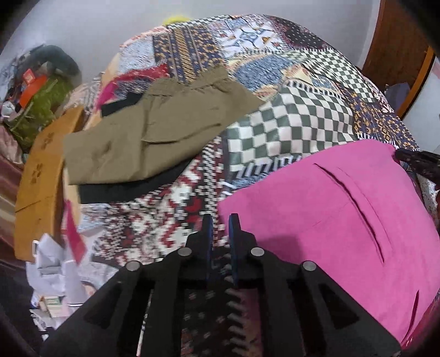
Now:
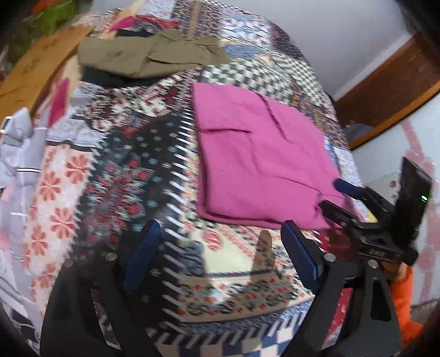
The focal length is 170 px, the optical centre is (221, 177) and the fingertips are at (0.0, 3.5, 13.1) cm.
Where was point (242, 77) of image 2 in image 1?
[288, 130]
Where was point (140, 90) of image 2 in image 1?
[153, 200]
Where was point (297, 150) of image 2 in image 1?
[398, 257]
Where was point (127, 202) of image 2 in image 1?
out of view
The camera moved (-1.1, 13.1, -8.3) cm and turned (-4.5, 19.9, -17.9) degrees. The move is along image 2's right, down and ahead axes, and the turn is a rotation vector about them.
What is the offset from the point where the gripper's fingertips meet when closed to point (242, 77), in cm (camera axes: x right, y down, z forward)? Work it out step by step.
Match in image 1: (288, 130)
Lens distortion: too large to triangulate
Depth ≈ 26.3 cm
Right of the camera ≈ 3.8 cm
Down from the camera ≈ -17.9 cm
From the fingertips = (right, down, depth) − fingertips = (3.8, -17.9, 26.3) − (0.0, 3.5, 13.1) = (3.8, -21.4, 13.2) cm
Would closing now pinch that exact spot? no
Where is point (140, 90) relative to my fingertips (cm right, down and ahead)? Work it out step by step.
Match in image 1: (153, 200)
Lens distortion: too large to triangulate
Depth ≈ 24.9 cm
Right of the camera ≈ -14.4 cm
Down from the camera ≈ -15.5 cm
From the fingertips = (right, down, depth) − fingertips = (-14.4, -15.5, 24.9) − (0.0, 3.5, 13.1) = (-14.4, -19.0, 11.8) cm
Would closing now pinch that exact spot? no
